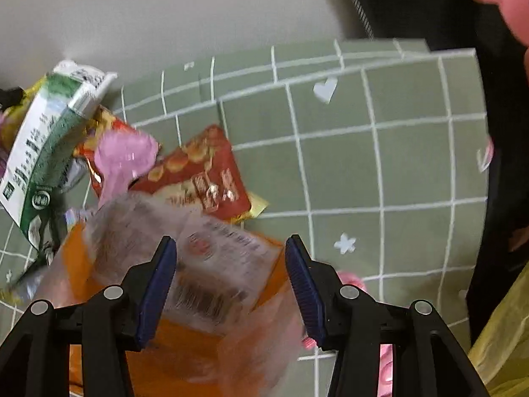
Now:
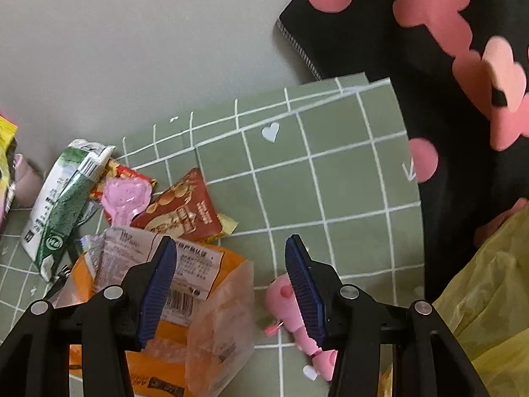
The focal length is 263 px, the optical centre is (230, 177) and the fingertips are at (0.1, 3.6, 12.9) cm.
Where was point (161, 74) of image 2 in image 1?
[179, 6]
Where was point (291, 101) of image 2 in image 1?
[344, 57]
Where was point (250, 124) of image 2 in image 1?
[291, 77]
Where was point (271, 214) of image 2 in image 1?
[314, 194]
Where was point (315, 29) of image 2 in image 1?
out of view
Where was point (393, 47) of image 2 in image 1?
[459, 19]
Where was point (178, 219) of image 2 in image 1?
[194, 191]
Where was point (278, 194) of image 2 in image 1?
[325, 170]
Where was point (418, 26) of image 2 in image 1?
[490, 4]
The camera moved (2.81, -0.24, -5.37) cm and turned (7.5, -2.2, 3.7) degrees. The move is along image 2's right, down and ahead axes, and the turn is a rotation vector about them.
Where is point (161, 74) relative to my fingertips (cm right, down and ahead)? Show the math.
In image 1: (179, 6)
Lens distortion: too large to triangulate
Estimated depth ≈ 24.9 cm
Right of the camera ≈ -7.0 cm
Down from the camera ≈ -10.6 cm
Offset = (right, down, depth) − fingertips = (-7.0, -10.6, 24.9) − (0.1, 3.6, 12.9) = (-7.1, -14.2, 12.0) cm
Between the fingers? no
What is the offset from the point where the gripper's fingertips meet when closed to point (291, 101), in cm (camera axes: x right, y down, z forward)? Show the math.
In image 1: (344, 57)
Lens distortion: too large to triangulate
Estimated depth ≈ 21.9 cm
Right of the camera ≈ 5.4 cm
Down from the camera ≈ -6.6 cm
Offset = (right, down, depth) − fingertips = (5.4, -6.6, 21.9) − (0.1, 3.6, 12.9) = (5.3, -10.2, 9.0) cm
Between the fingers? no
